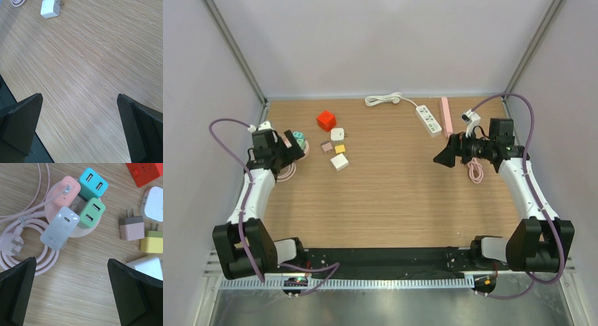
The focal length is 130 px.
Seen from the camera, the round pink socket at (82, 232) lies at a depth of 231 mm.
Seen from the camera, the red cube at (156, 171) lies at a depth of 229 mm.
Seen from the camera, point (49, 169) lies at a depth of 241 mm.
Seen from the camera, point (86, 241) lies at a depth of 265 mm.
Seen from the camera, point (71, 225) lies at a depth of 171 mm.
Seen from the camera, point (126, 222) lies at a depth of 254 mm.
